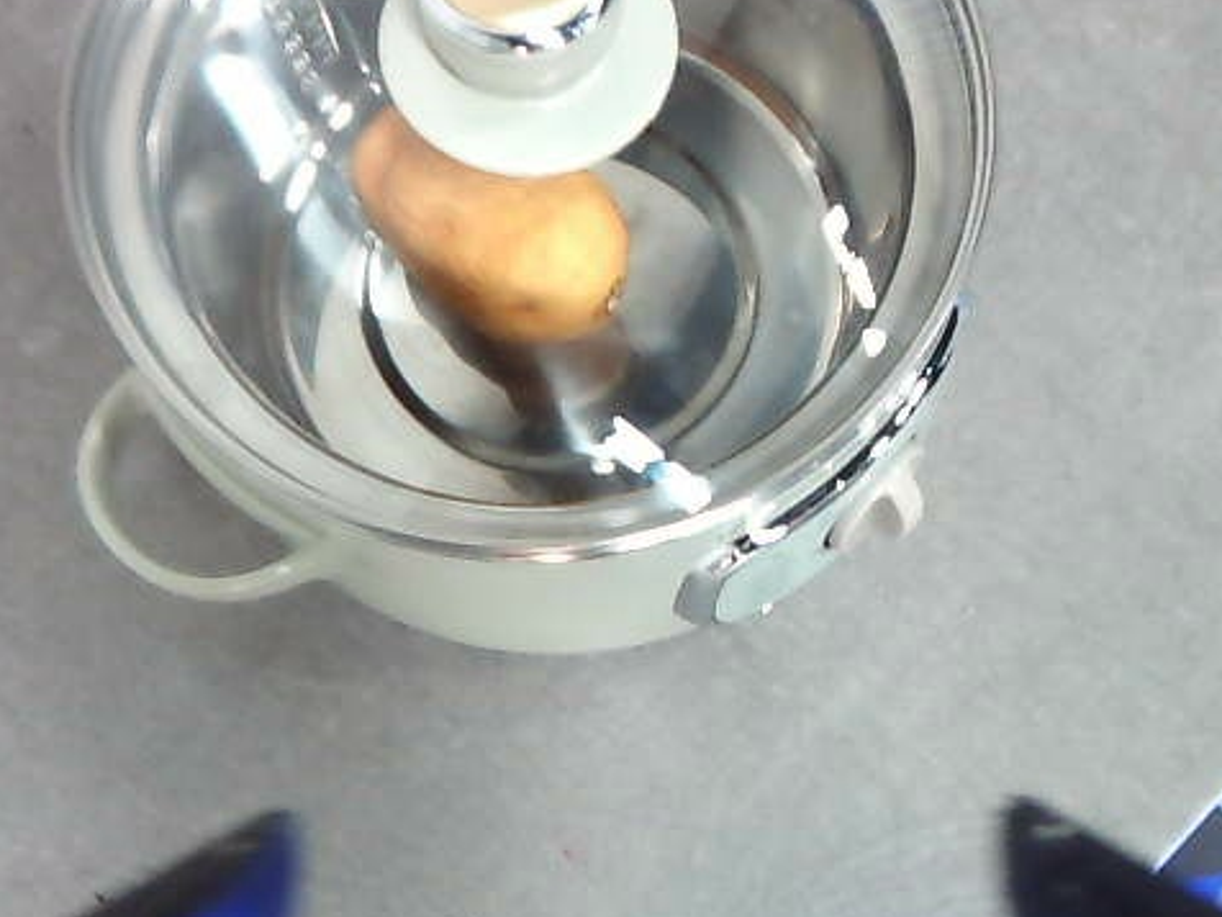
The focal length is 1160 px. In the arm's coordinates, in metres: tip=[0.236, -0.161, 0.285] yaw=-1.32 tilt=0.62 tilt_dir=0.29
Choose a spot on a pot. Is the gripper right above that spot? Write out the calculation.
Pot: pixel (553, 589)
Where the gripper would land: (671, 893)
Gap right in the image: about -0.030 m
Gap up in the image: about 0.077 m
Image right, in the arm's axes = (cos(yaw), sin(yaw)) = (cos(-1.32), sin(-1.32)) = (0.248, -0.969)
Image up, in the arm's axes = (-sin(yaw), cos(yaw)) = (0.969, 0.248)
Move = gap right * image right + gap up * image up = -0.030 * (0.248, -0.969) + 0.077 * (0.969, 0.248) = (0.067, 0.048) m
New position = tip + move = (0.236, -0.161) + (0.067, 0.048) = (0.303, -0.113) m
Length of the move = sqrt(0.067^2 + 0.048^2) = 0.082 m
Lined up (within 0.02 m)? 0.082 >= 0.02, so no
